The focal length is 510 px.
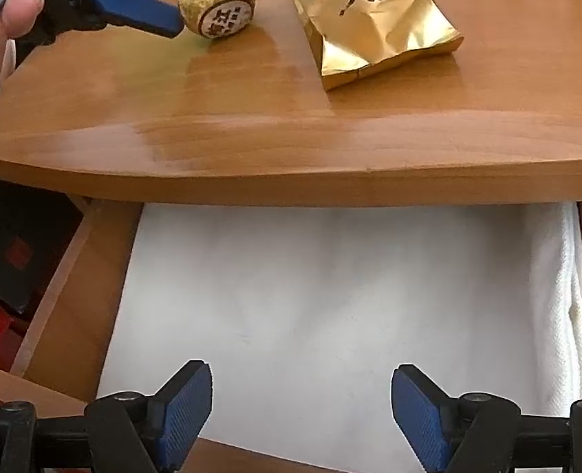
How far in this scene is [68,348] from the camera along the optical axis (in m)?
0.298

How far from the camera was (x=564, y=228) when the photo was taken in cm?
20.2

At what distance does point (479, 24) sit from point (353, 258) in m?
0.169

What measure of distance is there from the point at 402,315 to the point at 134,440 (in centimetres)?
24.0

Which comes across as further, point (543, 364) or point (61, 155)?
point (61, 155)

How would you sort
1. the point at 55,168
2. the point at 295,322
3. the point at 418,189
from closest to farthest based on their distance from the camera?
1. the point at 418,189
2. the point at 55,168
3. the point at 295,322

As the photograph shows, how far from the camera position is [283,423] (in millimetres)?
291

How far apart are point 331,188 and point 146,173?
82 millimetres

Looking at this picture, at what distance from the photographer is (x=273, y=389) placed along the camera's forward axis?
0.304 metres

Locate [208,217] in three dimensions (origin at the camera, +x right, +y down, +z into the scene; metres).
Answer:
(-0.057, -0.013, 0.351)

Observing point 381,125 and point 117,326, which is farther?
point 117,326

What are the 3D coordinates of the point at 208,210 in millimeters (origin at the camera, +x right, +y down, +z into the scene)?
(-58, -18, 353)

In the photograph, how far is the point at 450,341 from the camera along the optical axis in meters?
0.275

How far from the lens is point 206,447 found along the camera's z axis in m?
0.166

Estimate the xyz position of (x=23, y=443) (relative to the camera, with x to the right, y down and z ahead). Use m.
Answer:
(-0.044, 0.033, 0.070)

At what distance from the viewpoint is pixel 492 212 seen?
0.300 metres

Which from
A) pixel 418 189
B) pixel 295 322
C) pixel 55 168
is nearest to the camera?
pixel 418 189

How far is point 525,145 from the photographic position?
0.513 feet

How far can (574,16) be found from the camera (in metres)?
0.186

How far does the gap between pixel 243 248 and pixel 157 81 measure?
0.135 metres

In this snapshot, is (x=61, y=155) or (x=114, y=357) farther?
(x=114, y=357)

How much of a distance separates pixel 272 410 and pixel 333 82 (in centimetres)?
20.1

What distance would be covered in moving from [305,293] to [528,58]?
20.1 centimetres
